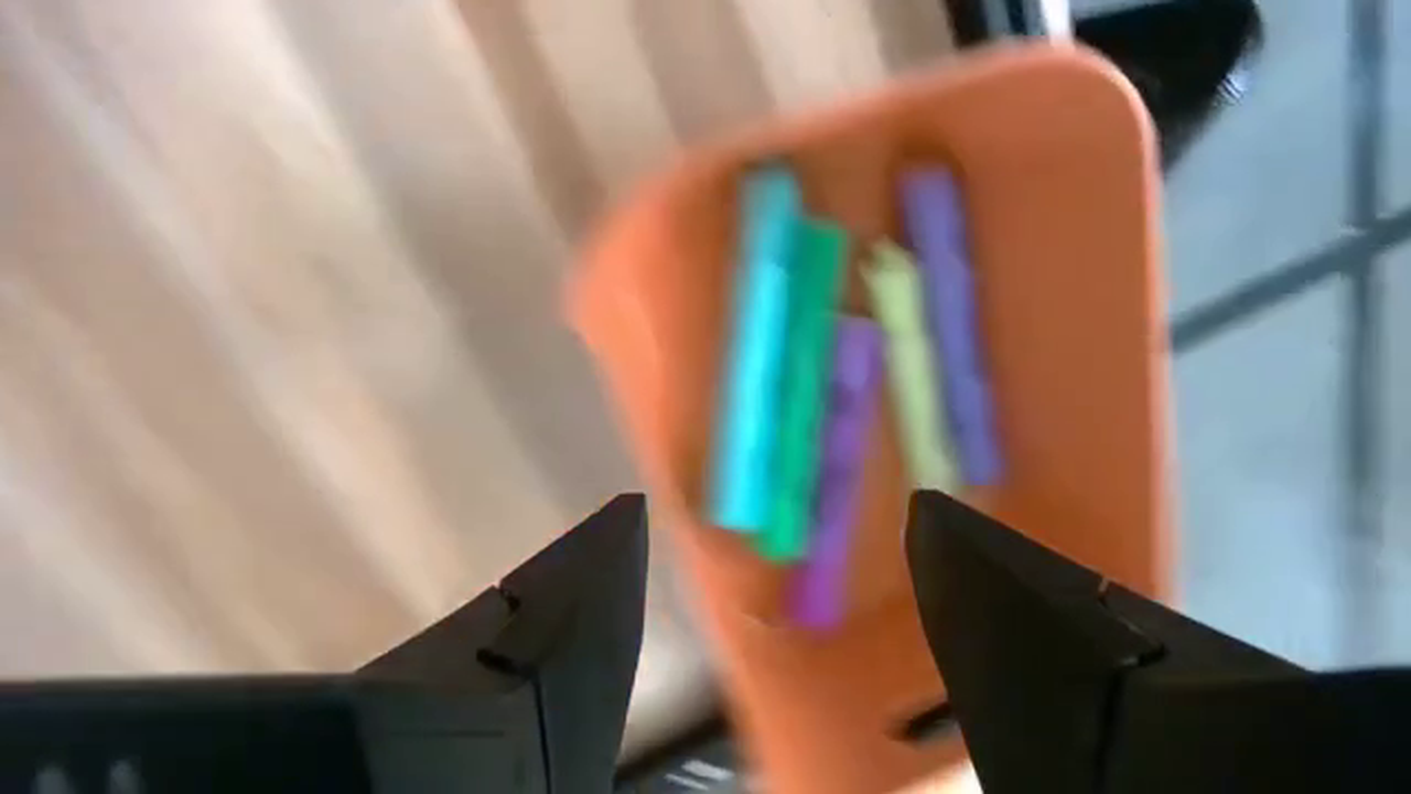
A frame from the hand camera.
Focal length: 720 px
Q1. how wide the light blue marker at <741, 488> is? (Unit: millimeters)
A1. Somewhere near 18 mm.

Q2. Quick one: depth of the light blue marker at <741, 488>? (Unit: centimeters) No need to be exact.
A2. About 24 cm from the camera.

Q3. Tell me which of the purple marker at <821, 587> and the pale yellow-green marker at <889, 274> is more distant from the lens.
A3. The farther one is the purple marker.

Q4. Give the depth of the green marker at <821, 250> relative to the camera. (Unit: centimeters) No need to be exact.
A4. Looks like 22 cm.

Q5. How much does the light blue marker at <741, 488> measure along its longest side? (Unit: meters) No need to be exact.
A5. Best guess, 0.12 m.

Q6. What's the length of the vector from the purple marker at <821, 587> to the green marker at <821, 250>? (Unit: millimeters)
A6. Looks like 127 mm.

